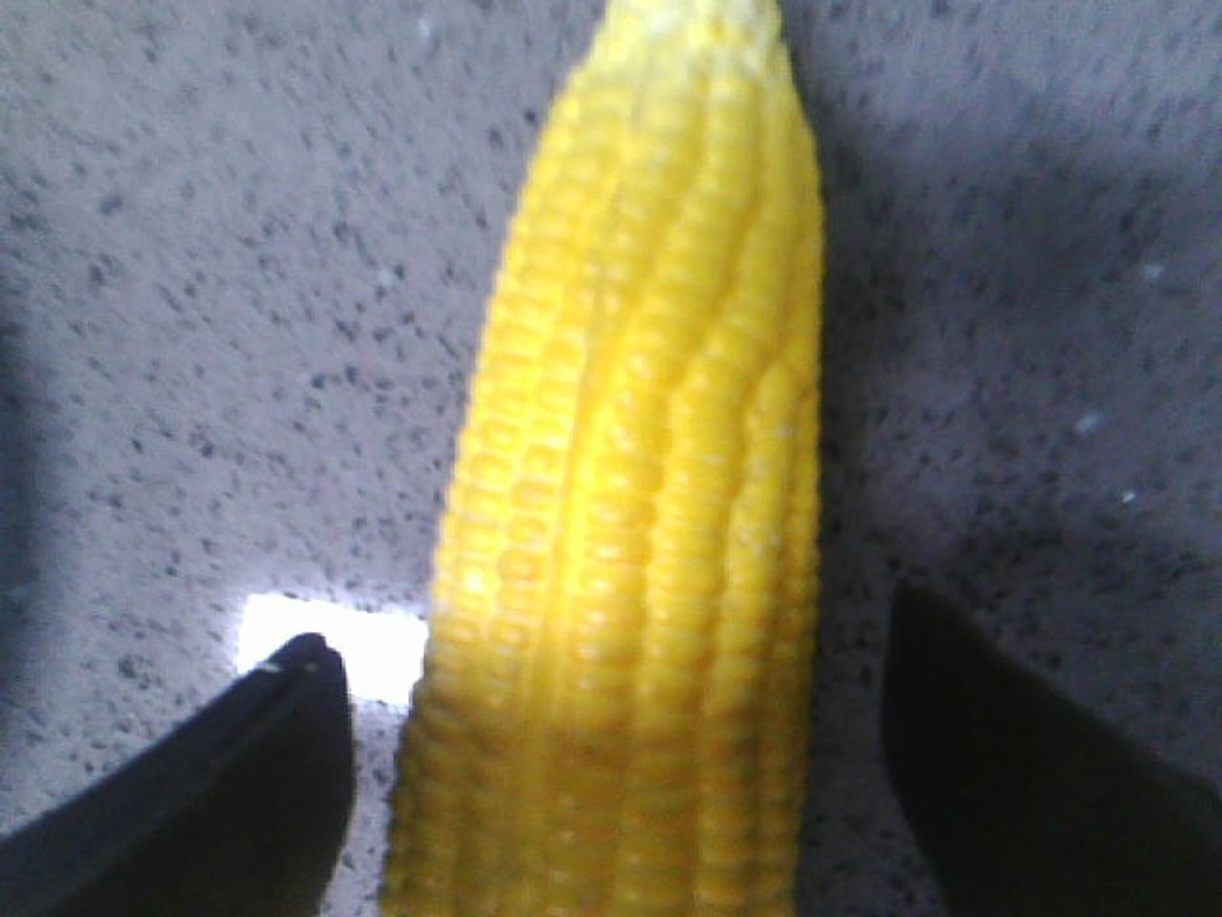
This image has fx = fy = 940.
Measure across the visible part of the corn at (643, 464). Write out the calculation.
Physical size ≈ 4.4 cm
Endpoints: (458, 445), (813, 483)
Size in the image = √((813 - 458)² + (483 - 445)²) = 357 px
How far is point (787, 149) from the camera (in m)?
0.115
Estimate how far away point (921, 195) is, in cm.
14.6
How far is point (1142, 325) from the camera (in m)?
0.140
